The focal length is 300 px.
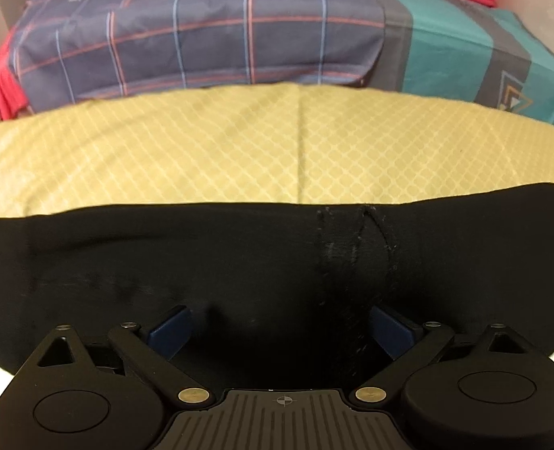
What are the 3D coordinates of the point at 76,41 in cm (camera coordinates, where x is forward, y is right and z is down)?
(50.2, -49.2, -45.2)

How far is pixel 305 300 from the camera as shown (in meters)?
0.175

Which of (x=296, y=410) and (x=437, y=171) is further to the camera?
(x=437, y=171)

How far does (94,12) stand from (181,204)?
0.722 meters

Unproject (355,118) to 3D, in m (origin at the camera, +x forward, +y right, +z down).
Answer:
(0.254, 0.071, -0.098)

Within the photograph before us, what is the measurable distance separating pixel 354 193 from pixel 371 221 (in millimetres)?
28

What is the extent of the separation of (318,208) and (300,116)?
0.325 feet

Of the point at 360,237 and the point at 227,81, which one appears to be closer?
the point at 360,237

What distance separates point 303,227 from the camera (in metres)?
0.197

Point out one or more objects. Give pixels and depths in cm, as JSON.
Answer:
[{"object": "yellow patterned cloth", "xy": [270, 143], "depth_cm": 23.6}]

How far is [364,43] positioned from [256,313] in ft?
2.122

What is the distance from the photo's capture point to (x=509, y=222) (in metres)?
0.192

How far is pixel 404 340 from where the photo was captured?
0.098 metres

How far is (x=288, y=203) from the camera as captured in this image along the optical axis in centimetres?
20.7

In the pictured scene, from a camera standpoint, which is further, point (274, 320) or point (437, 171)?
point (437, 171)

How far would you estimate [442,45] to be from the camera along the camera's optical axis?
0.542m

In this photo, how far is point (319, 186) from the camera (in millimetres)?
219

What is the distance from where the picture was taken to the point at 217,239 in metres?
0.191
